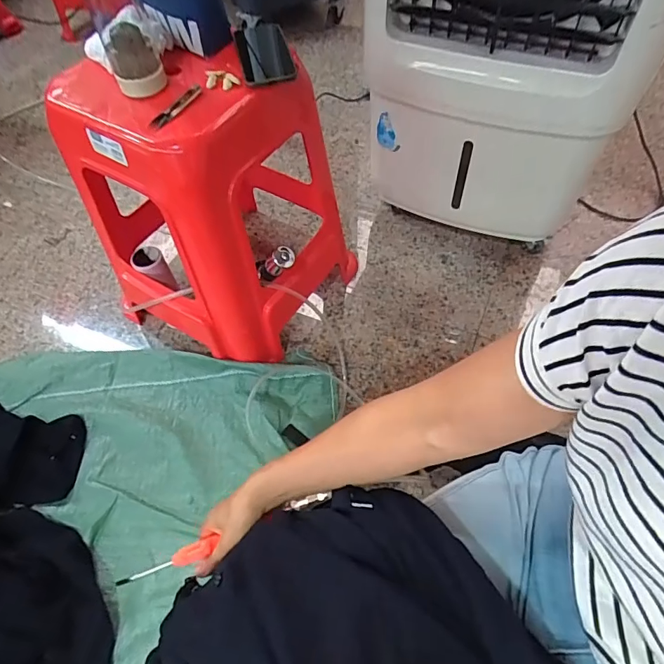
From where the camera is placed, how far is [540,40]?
73.8 cm

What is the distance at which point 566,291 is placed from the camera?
271 millimetres

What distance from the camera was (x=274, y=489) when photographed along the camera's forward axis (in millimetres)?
477

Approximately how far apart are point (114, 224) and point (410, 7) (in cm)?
64.7

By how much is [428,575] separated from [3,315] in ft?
3.65

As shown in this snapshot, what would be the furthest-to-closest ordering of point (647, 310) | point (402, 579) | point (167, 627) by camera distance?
point (167, 627) > point (402, 579) > point (647, 310)

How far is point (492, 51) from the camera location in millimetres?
758

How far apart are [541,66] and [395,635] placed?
2.681 ft

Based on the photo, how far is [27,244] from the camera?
118.2 cm

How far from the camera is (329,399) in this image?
0.89 meters

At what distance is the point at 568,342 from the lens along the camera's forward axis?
0.27m

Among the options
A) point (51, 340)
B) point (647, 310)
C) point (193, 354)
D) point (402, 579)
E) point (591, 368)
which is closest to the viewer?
point (647, 310)

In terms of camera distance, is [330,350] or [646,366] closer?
[646,366]

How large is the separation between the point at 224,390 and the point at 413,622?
0.66 metres

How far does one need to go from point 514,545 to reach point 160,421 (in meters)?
0.69

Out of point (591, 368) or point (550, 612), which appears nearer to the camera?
point (591, 368)

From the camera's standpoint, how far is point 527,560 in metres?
0.41

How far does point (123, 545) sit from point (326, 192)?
0.79 m

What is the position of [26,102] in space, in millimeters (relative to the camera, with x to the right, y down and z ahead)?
(-1038, -778, 1559)

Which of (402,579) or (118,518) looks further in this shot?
(118,518)

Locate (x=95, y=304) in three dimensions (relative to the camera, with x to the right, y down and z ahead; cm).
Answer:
(-54.5, -6.4, 106.0)

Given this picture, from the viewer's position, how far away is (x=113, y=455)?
866 mm

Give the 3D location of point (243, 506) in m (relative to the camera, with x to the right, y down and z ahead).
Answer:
(-0.095, 0.187, 0.493)
